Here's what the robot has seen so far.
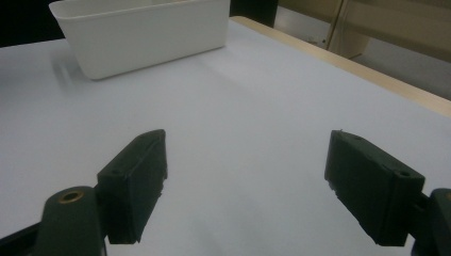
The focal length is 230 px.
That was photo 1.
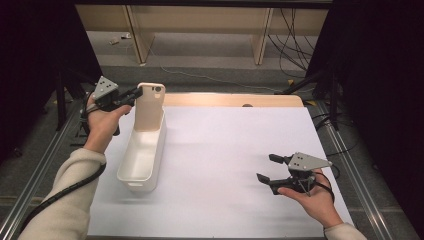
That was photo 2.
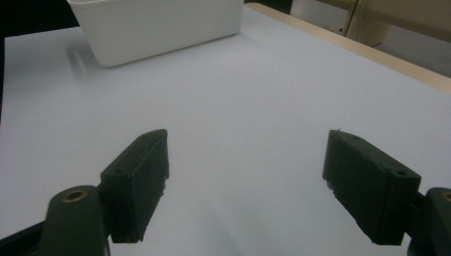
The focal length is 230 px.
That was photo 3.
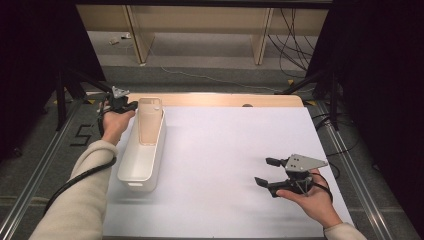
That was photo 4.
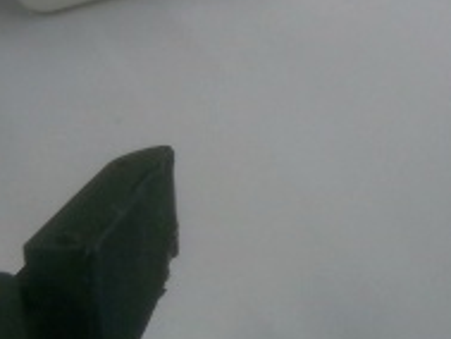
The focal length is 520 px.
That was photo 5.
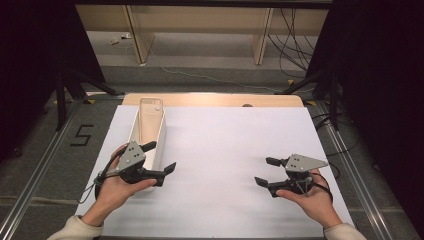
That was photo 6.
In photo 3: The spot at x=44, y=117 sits 27 centimetres from the camera.
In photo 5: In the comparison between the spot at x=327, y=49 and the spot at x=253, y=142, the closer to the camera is the spot at x=253, y=142.
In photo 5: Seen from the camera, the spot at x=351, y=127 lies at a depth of 27 centimetres.
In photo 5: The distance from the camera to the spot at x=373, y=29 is 33 centimetres.
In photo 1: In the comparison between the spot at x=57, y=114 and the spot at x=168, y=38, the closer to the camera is the spot at x=57, y=114.
